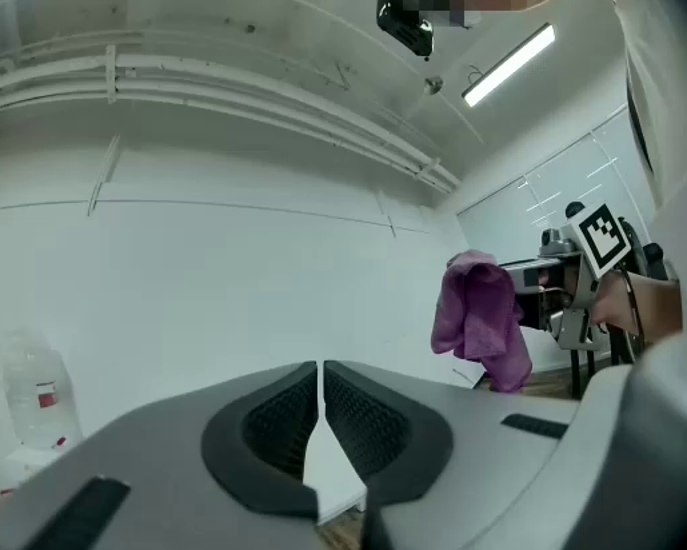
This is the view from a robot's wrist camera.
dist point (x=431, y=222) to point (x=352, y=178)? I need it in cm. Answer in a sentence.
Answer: The real-world distance between point (x=431, y=222) and point (x=352, y=178) is approximately 126.3 centimetres.
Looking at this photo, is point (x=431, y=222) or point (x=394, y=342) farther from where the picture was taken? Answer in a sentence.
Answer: Between point (x=431, y=222) and point (x=394, y=342), the more distant from the lens is point (x=431, y=222).
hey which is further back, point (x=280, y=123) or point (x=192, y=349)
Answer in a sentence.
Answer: Of point (x=280, y=123) and point (x=192, y=349), the one sitting further away is point (x=280, y=123).
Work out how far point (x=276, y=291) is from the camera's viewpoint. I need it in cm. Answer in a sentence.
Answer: The depth at point (x=276, y=291) is 117.6 centimetres.
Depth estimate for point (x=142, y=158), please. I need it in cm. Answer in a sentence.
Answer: Along the camera's viewing axis, point (x=142, y=158) is 86.9 centimetres out.
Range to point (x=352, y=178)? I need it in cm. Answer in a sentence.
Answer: As far as I can tell, point (x=352, y=178) is 197.3 centimetres from the camera.
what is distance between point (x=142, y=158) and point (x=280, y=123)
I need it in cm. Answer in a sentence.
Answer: Taking depth into account, point (x=142, y=158) and point (x=280, y=123) are 105.3 centimetres apart.
